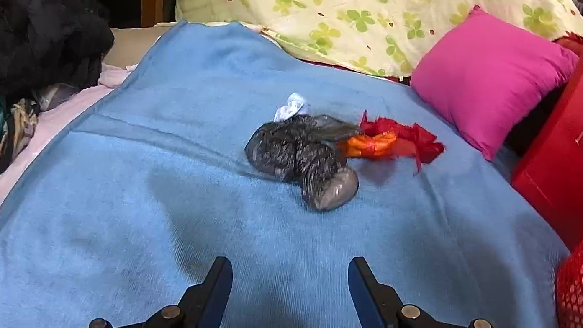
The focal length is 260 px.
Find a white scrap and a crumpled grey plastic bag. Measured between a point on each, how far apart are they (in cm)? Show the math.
White scrap: at (292, 108), depth ≈ 27.0 cm
Crumpled grey plastic bag: at (301, 161), depth ≈ 22.9 cm
Gap across the image ≈ 6.4 cm
Depth gap = 27.0 - 22.9 = 4.1 cm
Distance = √(gap across the image² + depth gap²) = √(6.4² + 4.1²) = 7.6 cm
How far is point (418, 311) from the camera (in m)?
0.07
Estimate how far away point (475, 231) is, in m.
0.24
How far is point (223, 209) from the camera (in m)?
0.22
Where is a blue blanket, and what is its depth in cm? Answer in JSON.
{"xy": [130, 219], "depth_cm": 19.5}
